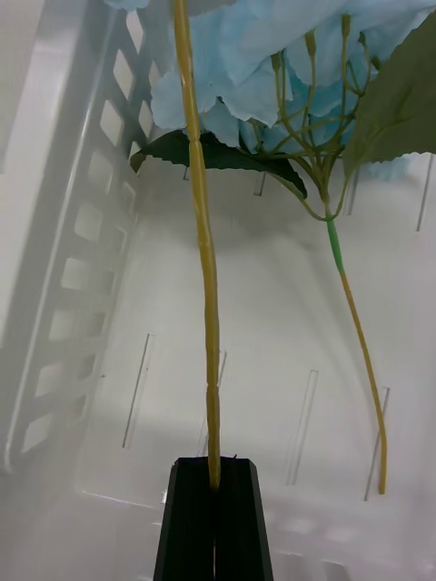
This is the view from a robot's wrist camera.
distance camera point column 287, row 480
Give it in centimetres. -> Roughly 22.4 cm from the viewpoint.
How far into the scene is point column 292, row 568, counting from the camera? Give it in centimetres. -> I'd estimate 20.1 cm.
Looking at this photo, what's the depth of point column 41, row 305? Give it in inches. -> 5.9 in, roughly.
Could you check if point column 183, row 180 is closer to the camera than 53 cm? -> yes
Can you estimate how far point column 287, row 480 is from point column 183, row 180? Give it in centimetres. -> About 20.5 cm apart.
